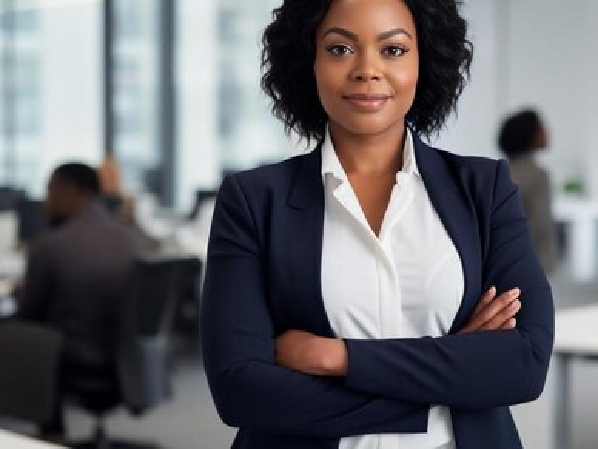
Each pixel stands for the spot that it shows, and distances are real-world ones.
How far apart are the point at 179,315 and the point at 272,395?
22.0ft

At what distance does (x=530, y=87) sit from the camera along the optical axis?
50.0 feet

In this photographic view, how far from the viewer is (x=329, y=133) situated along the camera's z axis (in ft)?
5.67

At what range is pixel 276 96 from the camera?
1.78 metres

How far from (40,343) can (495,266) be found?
305cm

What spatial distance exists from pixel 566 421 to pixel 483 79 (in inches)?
408

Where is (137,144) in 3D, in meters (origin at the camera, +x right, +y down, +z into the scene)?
(-1.86, -0.93, 13.34)

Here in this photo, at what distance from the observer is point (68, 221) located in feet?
17.3

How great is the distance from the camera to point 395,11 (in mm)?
1642

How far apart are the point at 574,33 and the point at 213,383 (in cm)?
1400

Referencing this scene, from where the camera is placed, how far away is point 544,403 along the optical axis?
15.8ft

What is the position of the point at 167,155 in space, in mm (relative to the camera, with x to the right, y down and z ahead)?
(-1550, -818, 13563)

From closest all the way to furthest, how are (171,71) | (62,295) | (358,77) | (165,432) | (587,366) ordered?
(358,77)
(62,295)
(165,432)
(587,366)
(171,71)

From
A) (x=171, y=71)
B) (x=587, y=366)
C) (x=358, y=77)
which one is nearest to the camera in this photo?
(x=358, y=77)

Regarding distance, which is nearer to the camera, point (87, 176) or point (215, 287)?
point (215, 287)

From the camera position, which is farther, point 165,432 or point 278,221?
point 165,432

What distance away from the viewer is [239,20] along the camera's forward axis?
14489 mm

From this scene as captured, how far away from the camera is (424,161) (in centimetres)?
172

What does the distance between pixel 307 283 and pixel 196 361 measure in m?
6.37

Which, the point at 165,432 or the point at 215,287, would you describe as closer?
the point at 215,287

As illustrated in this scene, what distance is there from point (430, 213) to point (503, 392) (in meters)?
0.28

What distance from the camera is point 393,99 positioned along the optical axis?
1.63 metres

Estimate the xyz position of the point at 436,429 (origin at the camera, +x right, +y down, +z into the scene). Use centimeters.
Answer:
(20, 30, 166)
